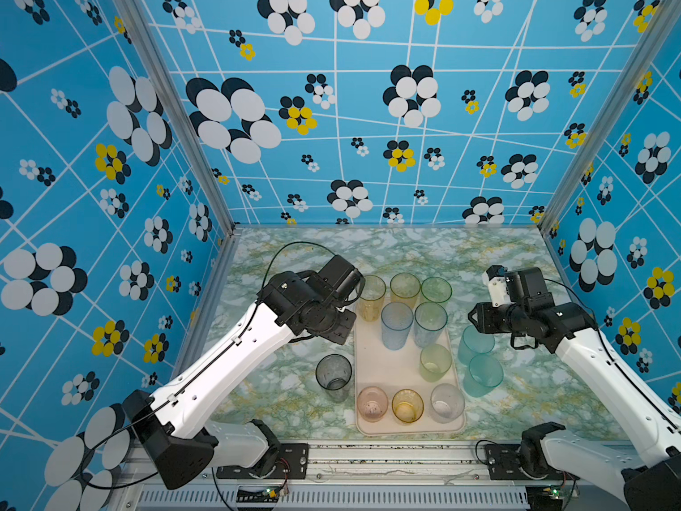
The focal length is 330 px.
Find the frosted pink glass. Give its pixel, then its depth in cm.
(372, 402), 82.8 cm
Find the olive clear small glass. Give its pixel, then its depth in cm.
(408, 406), 82.5 cm
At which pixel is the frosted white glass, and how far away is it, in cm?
(447, 404), 82.5 cm
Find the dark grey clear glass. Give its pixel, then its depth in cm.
(335, 379), 86.7 cm
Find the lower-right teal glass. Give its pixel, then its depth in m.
(487, 374), 0.815 m
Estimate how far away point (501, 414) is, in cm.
82.0
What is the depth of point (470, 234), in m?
1.210
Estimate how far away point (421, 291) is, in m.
0.886
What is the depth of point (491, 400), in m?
0.839
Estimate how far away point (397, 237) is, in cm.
120.5
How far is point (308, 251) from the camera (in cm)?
115.3
